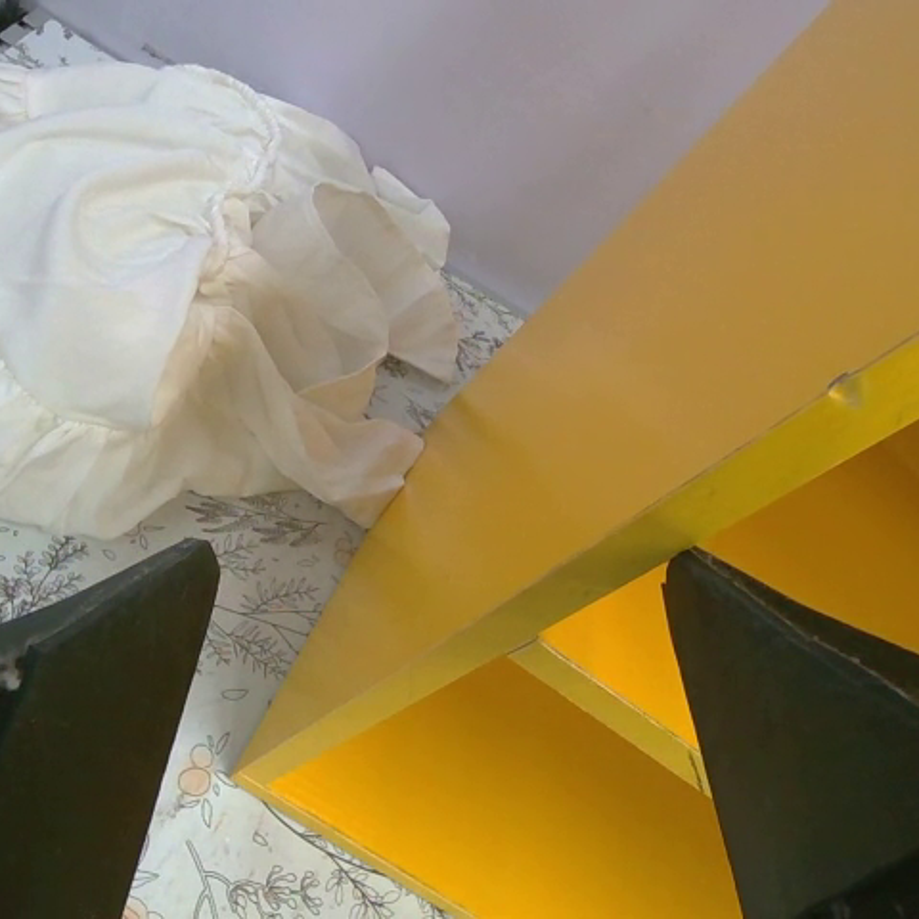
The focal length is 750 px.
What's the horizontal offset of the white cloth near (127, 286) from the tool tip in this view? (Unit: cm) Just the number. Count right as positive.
-11.8
